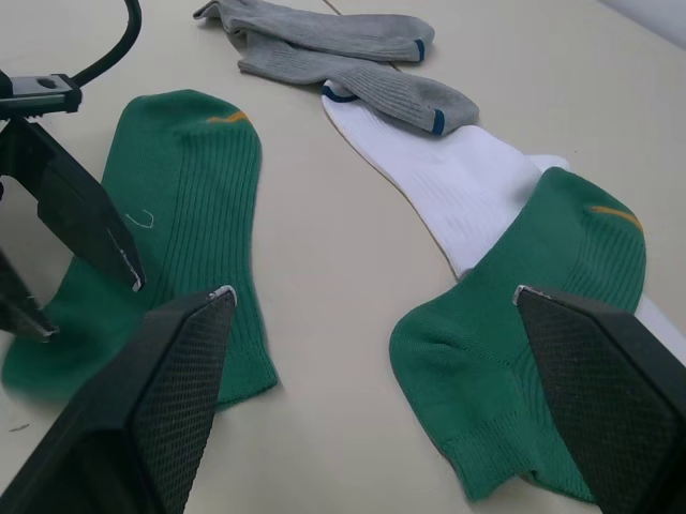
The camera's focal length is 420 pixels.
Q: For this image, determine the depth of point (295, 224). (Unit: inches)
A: 8.9 inches from the camera.
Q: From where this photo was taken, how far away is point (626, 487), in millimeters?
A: Close to 65 millimeters.
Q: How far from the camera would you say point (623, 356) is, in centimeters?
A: That's 6.6 centimeters.
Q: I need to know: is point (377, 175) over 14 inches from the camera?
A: No
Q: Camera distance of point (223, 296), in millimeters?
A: It's roughly 95 millimeters from the lens.
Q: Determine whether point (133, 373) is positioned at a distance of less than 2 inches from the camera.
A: No
